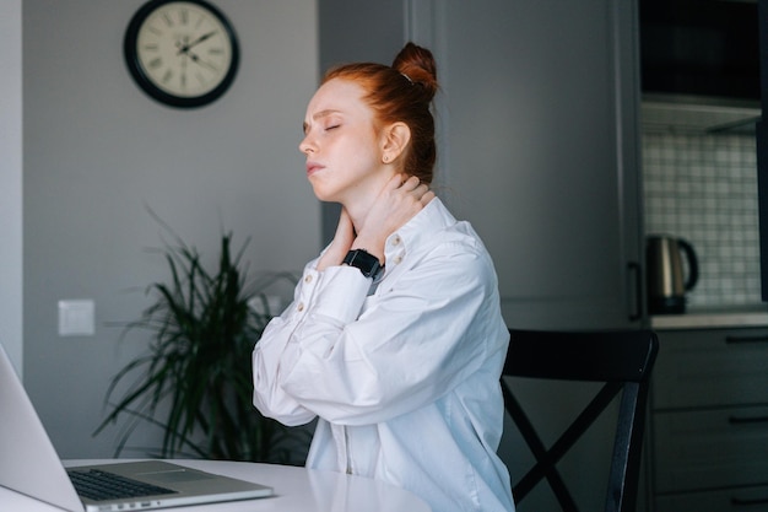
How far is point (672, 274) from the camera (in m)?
3.543
